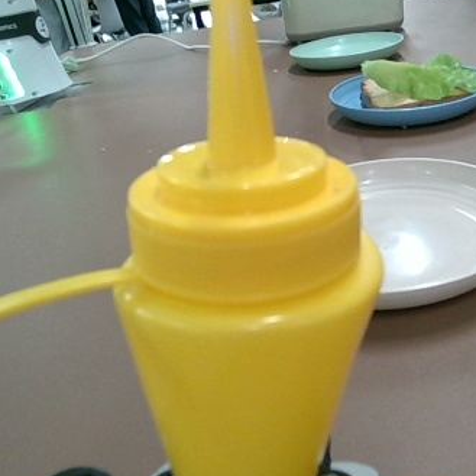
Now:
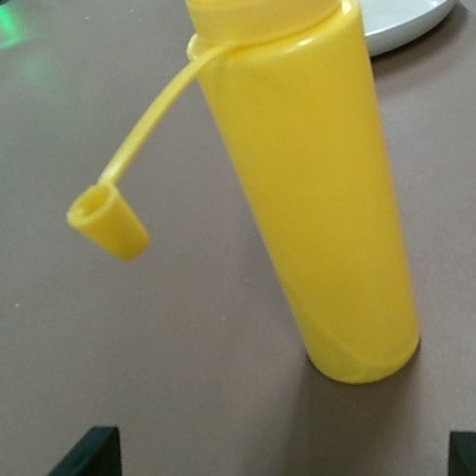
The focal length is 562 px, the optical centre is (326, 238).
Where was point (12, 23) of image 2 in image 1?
[29, 138]
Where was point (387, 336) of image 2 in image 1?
out of view
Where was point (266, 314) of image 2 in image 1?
out of view
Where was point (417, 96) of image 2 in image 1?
[461, 398]
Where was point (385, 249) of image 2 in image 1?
out of view
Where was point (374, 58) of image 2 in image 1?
[408, 306]
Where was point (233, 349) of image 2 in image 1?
out of view
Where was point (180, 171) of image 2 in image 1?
[120, 451]
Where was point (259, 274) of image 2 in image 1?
out of view
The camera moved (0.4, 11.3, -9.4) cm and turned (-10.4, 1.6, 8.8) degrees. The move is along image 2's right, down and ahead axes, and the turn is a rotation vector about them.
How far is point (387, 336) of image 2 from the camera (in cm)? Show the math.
Same point in image 1: out of view, so can't triangulate
Depth by eye ≈ 20.2 cm
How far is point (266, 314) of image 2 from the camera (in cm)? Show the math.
Same point in image 1: out of view, so can't triangulate
Depth by eye ≈ 25.5 cm
